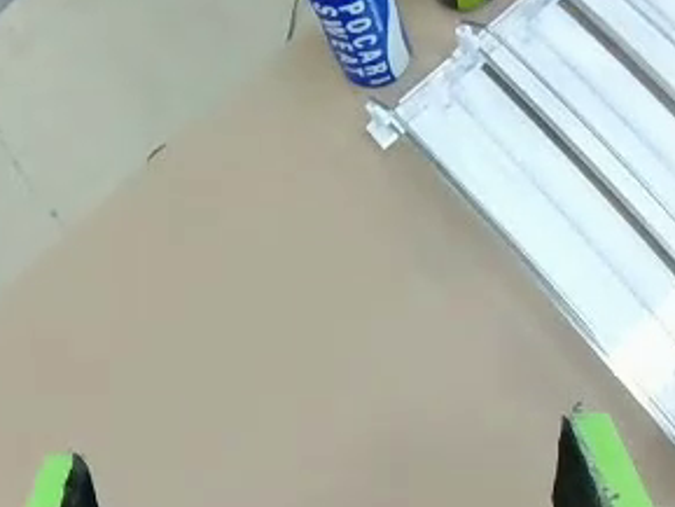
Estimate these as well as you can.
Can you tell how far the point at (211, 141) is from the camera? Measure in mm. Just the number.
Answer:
594
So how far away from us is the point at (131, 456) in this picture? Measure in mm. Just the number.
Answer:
557
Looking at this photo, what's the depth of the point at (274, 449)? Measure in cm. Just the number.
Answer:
54
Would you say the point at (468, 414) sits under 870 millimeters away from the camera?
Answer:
Yes
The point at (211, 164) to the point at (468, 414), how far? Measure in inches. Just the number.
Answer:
10
